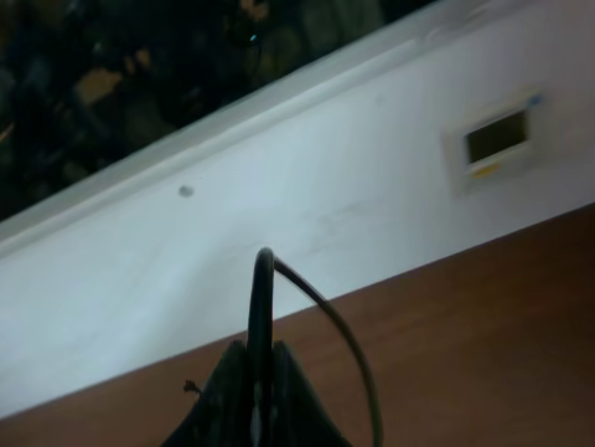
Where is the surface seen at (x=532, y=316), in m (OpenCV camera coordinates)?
(0.331, 0.131, 0.602)

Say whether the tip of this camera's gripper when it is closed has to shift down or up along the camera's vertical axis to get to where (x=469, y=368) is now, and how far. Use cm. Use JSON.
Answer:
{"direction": "down", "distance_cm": 16.6}

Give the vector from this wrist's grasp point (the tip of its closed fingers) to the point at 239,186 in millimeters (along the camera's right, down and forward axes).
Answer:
(-71, -85, 457)

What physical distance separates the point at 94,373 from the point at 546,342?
790 millimetres

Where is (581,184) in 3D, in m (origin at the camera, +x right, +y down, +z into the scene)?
(0.433, -0.060, 0.657)

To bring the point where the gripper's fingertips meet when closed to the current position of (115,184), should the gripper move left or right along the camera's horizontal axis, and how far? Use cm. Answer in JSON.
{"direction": "left", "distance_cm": 24.1}

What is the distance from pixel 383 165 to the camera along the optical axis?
1.872 ft

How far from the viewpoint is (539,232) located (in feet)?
2.26

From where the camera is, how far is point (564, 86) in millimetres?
535

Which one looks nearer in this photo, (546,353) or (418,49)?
(418,49)

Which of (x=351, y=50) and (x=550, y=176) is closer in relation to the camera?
(x=351, y=50)

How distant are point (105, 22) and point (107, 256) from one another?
0.40m

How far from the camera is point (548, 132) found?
571mm

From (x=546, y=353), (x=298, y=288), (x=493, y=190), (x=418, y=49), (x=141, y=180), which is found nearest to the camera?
(x=418, y=49)

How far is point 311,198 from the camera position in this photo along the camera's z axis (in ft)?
1.92

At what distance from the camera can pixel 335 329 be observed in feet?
2.29

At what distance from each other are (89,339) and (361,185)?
0.56m

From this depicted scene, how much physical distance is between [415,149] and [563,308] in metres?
0.30

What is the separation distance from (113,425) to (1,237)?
40.5 cm

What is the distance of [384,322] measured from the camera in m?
0.68

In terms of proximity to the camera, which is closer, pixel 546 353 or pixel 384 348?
pixel 546 353

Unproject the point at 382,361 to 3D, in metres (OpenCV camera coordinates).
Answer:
(0.128, 0.212, 0.632)

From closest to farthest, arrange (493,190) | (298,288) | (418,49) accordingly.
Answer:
(418,49) → (493,190) → (298,288)

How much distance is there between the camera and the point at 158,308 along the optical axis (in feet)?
2.25

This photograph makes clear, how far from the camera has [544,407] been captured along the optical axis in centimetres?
52.3

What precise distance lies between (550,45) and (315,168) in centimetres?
31.0

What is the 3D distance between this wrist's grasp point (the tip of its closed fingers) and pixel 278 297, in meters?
0.63
